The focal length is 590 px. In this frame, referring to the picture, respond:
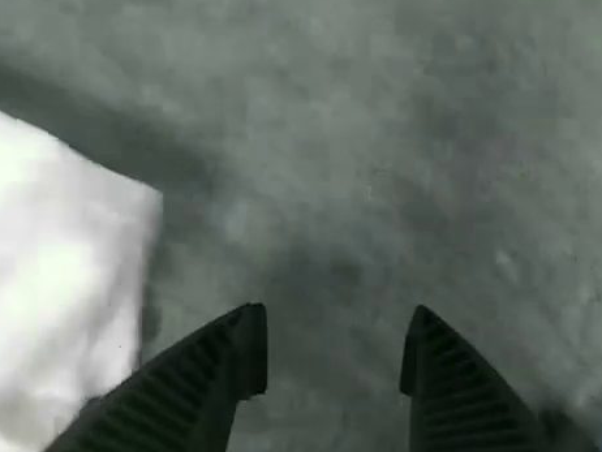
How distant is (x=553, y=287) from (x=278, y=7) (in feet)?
0.394

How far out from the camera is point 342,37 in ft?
0.530

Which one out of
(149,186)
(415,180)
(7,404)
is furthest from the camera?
(415,180)

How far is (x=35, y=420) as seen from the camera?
12.9 cm

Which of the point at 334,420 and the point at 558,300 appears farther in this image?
the point at 558,300

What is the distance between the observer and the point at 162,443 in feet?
0.295

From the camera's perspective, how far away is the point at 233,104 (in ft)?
0.503

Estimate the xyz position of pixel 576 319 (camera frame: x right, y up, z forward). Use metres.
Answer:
(0.089, -0.030, 0.191)

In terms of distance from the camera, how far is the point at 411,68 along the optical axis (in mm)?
168

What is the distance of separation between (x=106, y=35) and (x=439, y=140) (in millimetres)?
95

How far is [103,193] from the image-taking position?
13.1 centimetres

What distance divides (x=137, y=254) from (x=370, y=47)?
8.5 centimetres

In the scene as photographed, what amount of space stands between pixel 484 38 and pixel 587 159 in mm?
53

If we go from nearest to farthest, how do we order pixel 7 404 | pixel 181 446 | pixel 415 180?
pixel 181 446
pixel 7 404
pixel 415 180

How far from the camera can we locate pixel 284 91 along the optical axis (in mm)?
157

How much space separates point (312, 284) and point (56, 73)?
0.274 feet

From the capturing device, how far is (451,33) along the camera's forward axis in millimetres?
172

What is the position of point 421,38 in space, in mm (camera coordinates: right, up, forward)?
(35, 54, 169)

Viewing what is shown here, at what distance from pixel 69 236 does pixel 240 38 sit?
67 mm

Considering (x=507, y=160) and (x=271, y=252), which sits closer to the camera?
(x=271, y=252)

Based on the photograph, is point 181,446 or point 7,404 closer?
point 181,446

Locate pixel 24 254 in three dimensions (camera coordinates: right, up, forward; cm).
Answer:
(-5.8, -0.6, 12.3)

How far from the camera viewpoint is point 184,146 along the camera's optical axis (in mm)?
150
